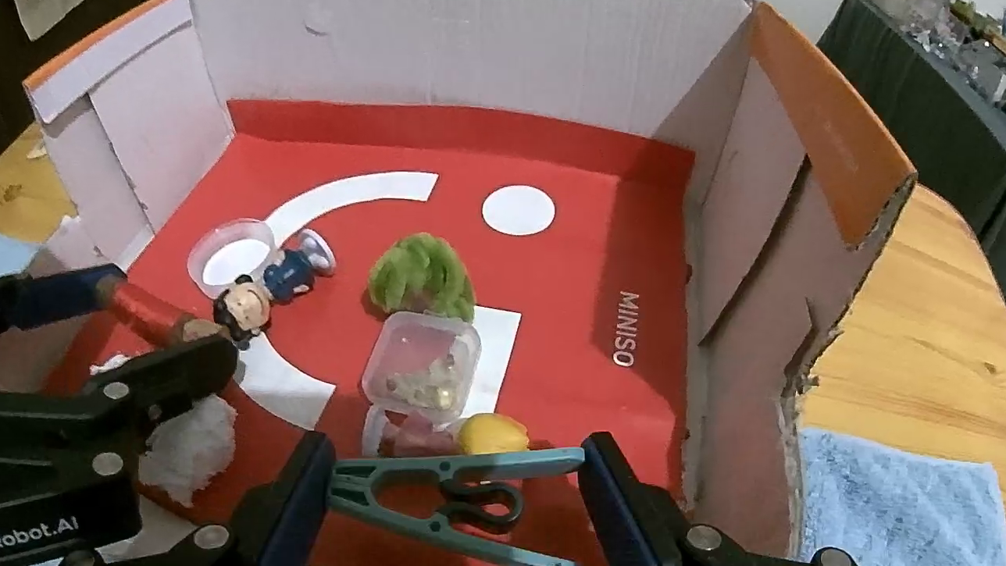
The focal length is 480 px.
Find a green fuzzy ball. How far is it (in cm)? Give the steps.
Pixel: (420, 275)
Endpoints: (372, 269), (469, 280)
Apparent span = √((469 − 372)² + (280 − 269)²) = 98 px
Physical span ≈ 3.4 cm
Depth = focal length × physical span ÷ apparent span = 480 × 3.4 ÷ 98 = 16.7 cm
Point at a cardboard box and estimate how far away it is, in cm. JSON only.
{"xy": [790, 180], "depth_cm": 10.8}
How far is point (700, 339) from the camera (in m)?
0.162
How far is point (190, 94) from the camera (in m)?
0.217
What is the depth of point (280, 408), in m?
0.158
